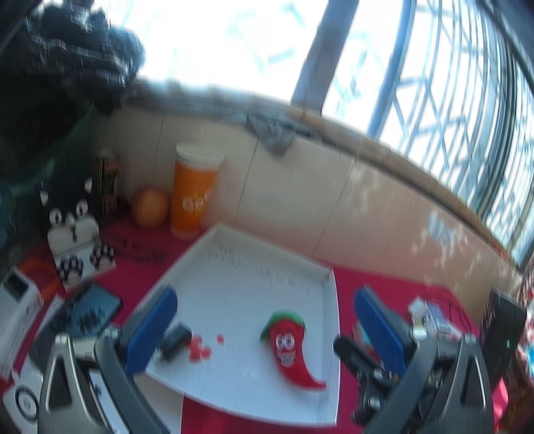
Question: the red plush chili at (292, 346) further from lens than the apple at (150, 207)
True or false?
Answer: false

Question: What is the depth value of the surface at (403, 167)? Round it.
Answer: approx. 44 centimetres

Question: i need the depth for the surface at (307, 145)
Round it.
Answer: approx. 38 centimetres

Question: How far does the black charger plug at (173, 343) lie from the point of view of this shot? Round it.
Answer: approx. 19 centimetres

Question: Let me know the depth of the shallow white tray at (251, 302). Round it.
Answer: approx. 32 centimetres

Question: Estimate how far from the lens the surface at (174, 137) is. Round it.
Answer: approx. 37 centimetres

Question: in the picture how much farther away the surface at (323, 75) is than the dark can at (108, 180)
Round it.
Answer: approx. 11 centimetres

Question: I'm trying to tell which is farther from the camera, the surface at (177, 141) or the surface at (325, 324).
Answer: the surface at (177, 141)

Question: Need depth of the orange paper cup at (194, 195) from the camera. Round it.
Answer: approx. 35 centimetres

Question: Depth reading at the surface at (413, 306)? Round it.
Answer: approx. 37 centimetres

